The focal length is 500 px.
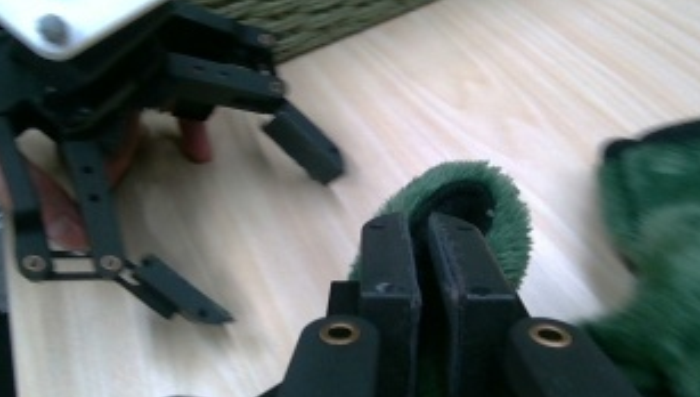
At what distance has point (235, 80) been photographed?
0.21m

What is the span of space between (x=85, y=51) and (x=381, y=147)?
0.443ft

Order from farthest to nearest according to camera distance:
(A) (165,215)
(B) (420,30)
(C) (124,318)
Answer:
(B) (420,30) > (A) (165,215) > (C) (124,318)

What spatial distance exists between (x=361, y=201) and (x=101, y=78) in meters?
0.12

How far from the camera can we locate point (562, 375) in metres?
0.06

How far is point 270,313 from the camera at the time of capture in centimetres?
20.6

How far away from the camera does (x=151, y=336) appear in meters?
0.21

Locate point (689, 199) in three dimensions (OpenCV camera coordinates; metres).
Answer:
(0.121, 0.000, 0.171)

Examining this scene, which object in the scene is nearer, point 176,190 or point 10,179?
point 10,179

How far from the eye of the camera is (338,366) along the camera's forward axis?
0.06 meters

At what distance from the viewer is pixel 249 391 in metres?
0.19

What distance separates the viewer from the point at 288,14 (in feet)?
0.93

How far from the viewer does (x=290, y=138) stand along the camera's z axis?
226 millimetres

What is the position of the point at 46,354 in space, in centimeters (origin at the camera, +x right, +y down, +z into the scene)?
(-12.9, 6.7, 21.1)

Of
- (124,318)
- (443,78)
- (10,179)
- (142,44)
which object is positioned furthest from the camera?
(443,78)

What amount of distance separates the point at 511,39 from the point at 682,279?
183 millimetres

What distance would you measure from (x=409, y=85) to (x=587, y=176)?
10.7cm

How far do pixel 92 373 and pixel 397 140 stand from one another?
0.17 metres

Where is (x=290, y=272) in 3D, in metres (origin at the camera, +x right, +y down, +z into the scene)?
(-0.026, 0.032, 0.217)

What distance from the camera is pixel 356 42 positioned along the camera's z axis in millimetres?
309

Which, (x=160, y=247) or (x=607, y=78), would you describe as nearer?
(x=160, y=247)

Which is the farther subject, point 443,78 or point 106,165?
point 443,78

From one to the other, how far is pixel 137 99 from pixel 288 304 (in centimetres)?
10.2
